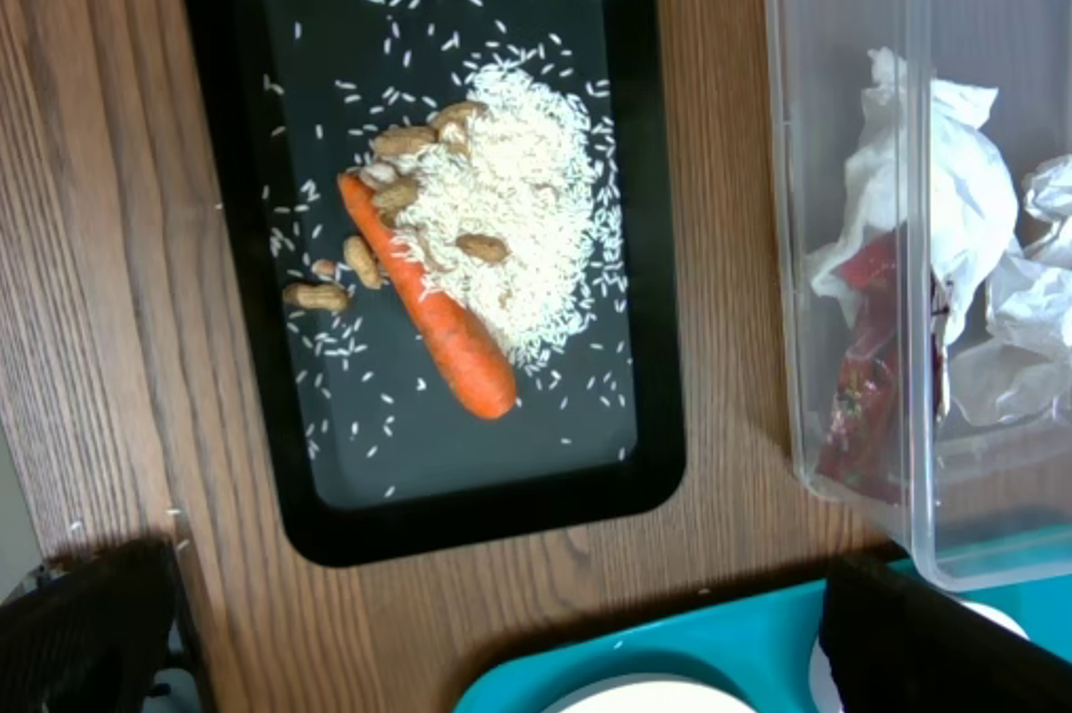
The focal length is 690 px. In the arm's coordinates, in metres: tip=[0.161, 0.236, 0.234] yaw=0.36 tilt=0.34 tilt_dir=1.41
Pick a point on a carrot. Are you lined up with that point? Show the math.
Carrot: pixel (467, 355)
Spot straight below the gripper: (409, 329)
Error right in the image ≈ 0.025 m
Error up in the image ≈ -0.008 m
Image right, in the arm's axes = (cos(yaw), sin(yaw)) = (cos(0.36), sin(0.36)) = (0.936, 0.352)
Image up, in the arm's axes = (-sin(yaw), cos(yaw)) = (-0.352, 0.936)
Move = error right × image right + error up × image up = 0.025 × (0.936, 0.352) + (-0.008) × (-0.352, 0.936) = (0.026, 0.001) m
Goal = tip + move = (0.161, 0.236) + (0.026, 0.001) = (0.187, 0.237) m
Distance to move = √(0.026² + 0.001²) = 0.026 m
Lined up (within 0.02 m)? 0.026 ≥ 0.02, so no
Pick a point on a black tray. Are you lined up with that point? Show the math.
Black tray: pixel (463, 479)
Spot straight below the gripper: (409, 329)
Error right in the image ≈ 0.025 m
Error up in the image ≈ -0.078 m
Image right, in the arm's axes = (cos(yaw), sin(yaw)) = (cos(0.36), sin(0.36)) = (0.936, 0.352)
Image up, in the arm's axes = (-sin(yaw), cos(yaw)) = (-0.352, 0.936)
Move = error right × image right + error up × image up = 0.025 × (0.936, 0.352) + (-0.078) × (-0.352, 0.936) = (0.051, -0.064) m
Goal = tip + move = (0.161, 0.236) + (0.051, -0.064) = (0.212, 0.172) m
Distance to move = √(0.051² + (-0.064)²) = 0.082 m
Lined up (within 0.02 m)? 0.082 ≥ 0.02, so no
